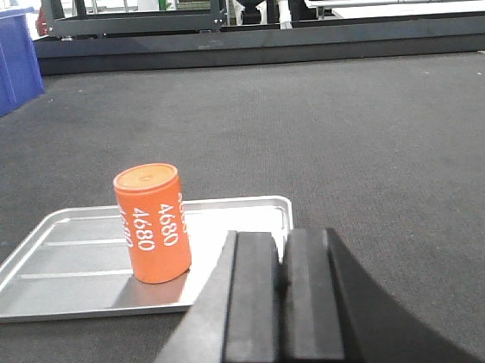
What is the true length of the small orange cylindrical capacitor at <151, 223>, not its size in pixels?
~8.9 centimetres.
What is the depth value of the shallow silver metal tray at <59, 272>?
~34.2 centimetres.
